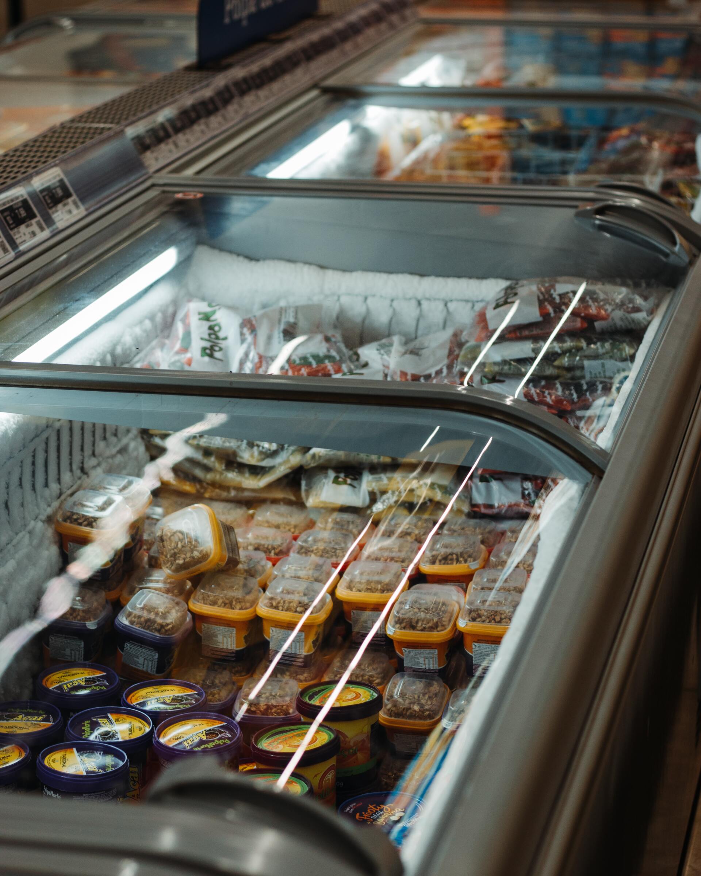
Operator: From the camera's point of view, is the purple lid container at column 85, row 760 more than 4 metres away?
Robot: No.
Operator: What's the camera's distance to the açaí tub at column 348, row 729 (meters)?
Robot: 1.62 metres.
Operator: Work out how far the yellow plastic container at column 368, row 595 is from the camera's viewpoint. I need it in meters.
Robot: 1.75 metres.
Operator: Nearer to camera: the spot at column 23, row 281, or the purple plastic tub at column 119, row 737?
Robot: The purple plastic tub at column 119, row 737.
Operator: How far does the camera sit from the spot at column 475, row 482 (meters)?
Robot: 1.74 metres.
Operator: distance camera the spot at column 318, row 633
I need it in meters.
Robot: 1.74 metres.
